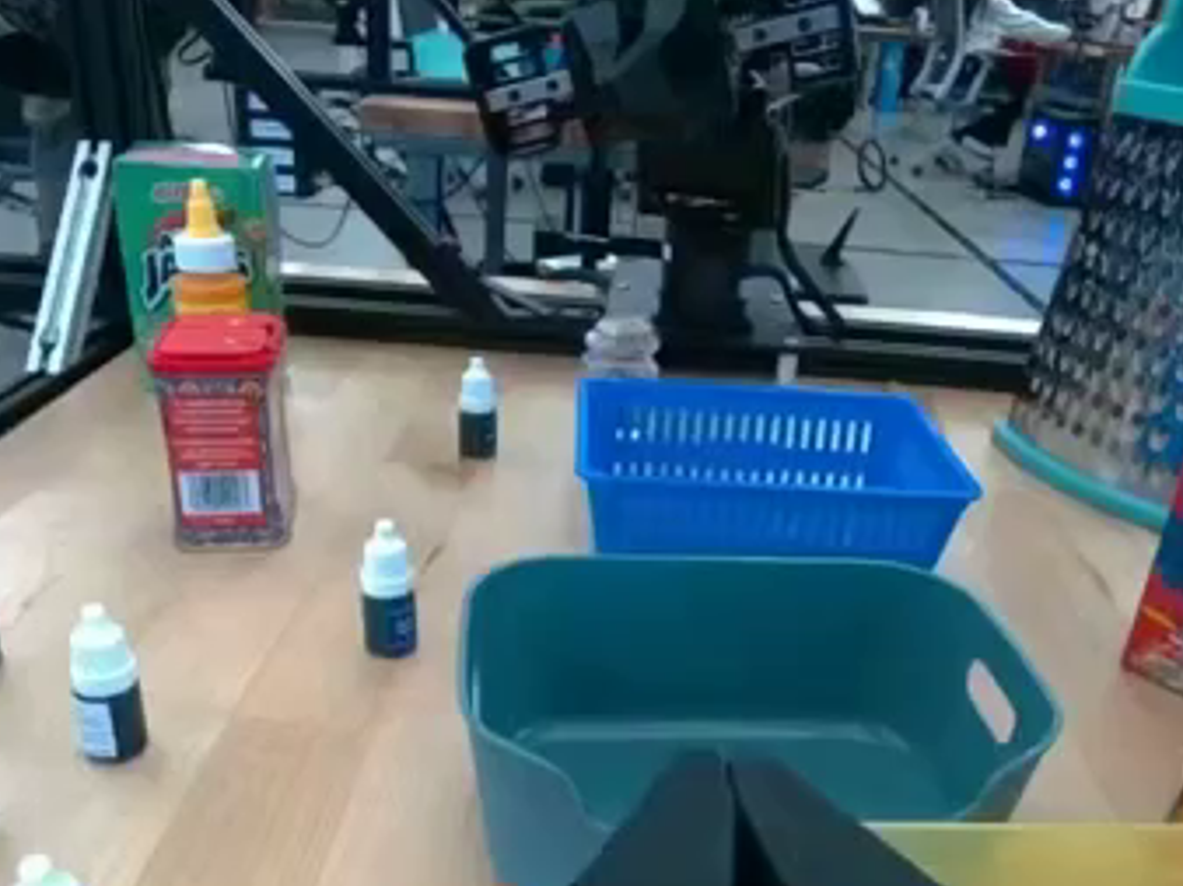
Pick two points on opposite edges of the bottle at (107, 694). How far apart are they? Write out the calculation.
True size ≈ 4.8 cm
Edge pixels: (95, 603), (116, 762)
Size in pixels = √((116 − 95)² + (762 − 603)²) = 160 px
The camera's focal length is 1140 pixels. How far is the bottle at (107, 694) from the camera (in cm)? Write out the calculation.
Distance from the camera = focal length × true size / size in pixels = 1140 × 4.8 / 160 = 34.2 cm
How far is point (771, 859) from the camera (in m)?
0.082
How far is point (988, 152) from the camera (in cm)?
480.9
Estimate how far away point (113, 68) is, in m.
0.653
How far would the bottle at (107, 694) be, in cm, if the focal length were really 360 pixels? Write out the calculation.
Distance from the camera = focal length × true size / size in pixels = 360 × 4.8 / 160 = 10.8 cm
